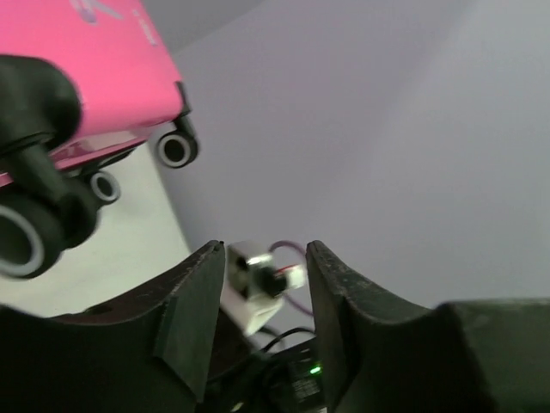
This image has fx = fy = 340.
3D dist the spot at pixel (63, 206) to the spot at pixel (198, 393) = 152 mm.
depth of the spot at pixel (235, 332) = 255 mm.
measured depth of the spot at pixel (454, 163) = 659 mm.
closest between the spot at pixel (290, 311) and the spot at pixel (63, 206) = The spot at pixel (63, 206).
the spot at pixel (198, 221) depth value = 846 mm.
the spot at pixel (198, 393) z-depth = 112 mm.
measured depth of the spot at pixel (252, 170) = 822 mm.
